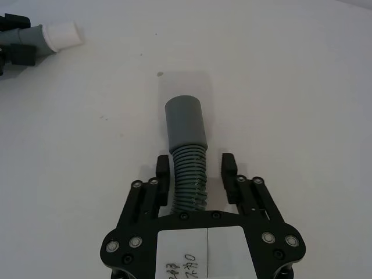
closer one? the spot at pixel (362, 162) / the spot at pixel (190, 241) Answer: In the comparison between the spot at pixel (362, 162) and the spot at pixel (190, 241), the closer to the camera is the spot at pixel (190, 241).
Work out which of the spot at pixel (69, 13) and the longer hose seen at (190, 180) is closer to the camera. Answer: The spot at pixel (69, 13) and the longer hose seen at (190, 180) differ in depth, and the closer of them is the longer hose seen at (190, 180).
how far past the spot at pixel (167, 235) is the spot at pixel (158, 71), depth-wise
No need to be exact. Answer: Measured from the camera, the spot at pixel (158, 71) sits behind the spot at pixel (167, 235) by 0.08 m.
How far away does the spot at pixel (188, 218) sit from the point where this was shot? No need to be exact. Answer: Measured from the camera, the spot at pixel (188, 218) is 0.12 m away.
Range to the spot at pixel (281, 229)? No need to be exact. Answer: The distance between the lens and the spot at pixel (281, 229) is 0.11 m.
